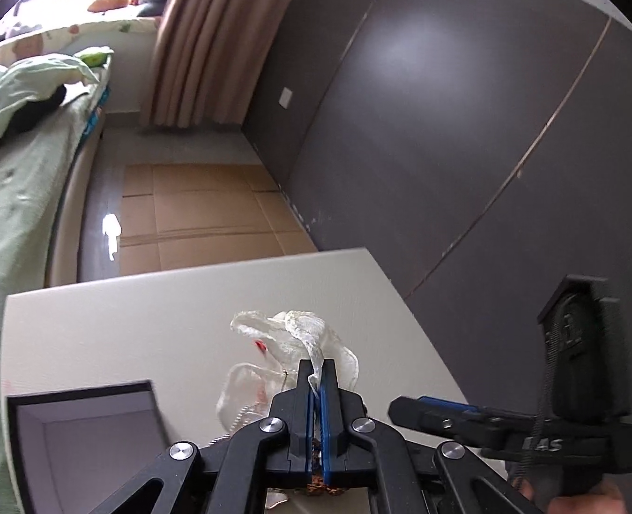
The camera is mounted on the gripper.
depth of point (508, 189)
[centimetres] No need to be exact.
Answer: 50 cm
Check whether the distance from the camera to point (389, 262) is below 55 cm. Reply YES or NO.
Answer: NO
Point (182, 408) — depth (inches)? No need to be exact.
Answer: 7 in
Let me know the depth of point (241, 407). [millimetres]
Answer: 184 mm
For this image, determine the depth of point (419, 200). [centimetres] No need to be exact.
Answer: 70 cm
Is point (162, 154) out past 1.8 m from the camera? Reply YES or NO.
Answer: NO
